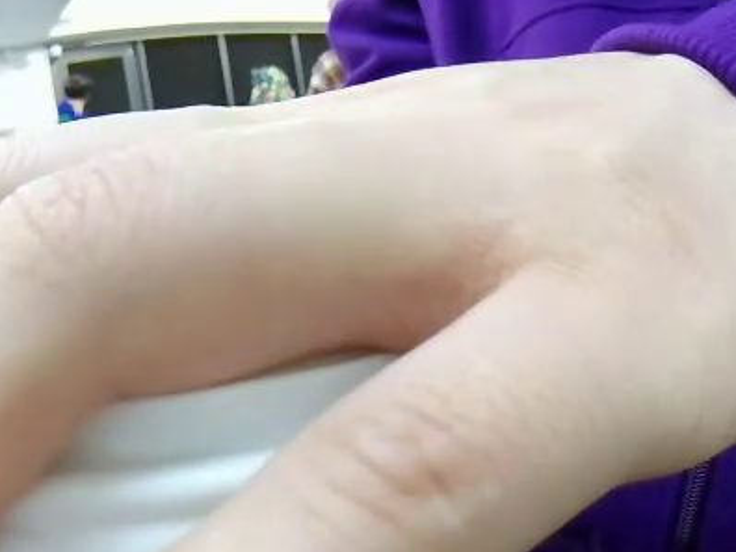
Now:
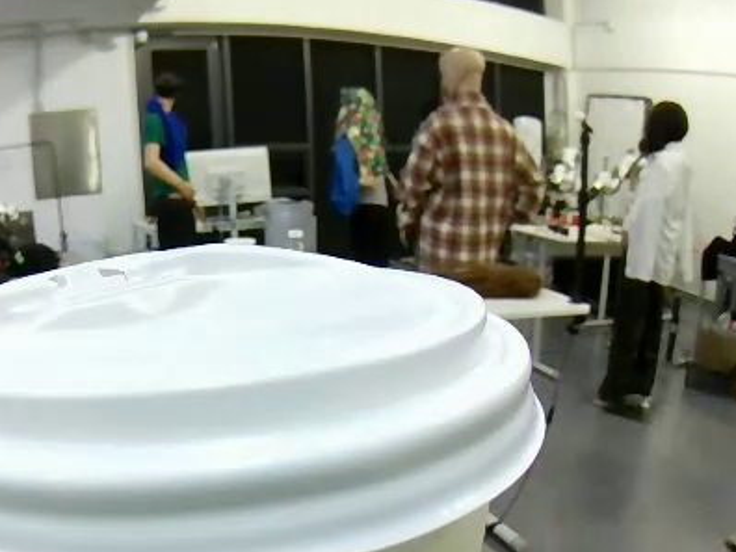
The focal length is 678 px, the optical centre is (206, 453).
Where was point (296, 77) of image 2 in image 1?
[214, 71]
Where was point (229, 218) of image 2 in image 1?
hidden
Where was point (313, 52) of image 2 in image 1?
[229, 47]
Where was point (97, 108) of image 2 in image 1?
[18, 126]
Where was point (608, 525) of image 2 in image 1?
hidden
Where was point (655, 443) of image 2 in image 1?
hidden
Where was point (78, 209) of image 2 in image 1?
hidden
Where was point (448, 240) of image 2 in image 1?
hidden
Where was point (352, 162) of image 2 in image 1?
hidden
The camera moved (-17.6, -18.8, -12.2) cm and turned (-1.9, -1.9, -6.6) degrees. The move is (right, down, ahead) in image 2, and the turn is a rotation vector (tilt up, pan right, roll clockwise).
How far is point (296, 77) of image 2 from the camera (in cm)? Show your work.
Match in image 1: (214, 71)
Lens distortion: too large to triangulate
Depth by eye ≈ 592.4 cm
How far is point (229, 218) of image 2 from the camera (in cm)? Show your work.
Match in image 1: hidden, so can't triangulate
Depth by eye ≈ 502.3 cm
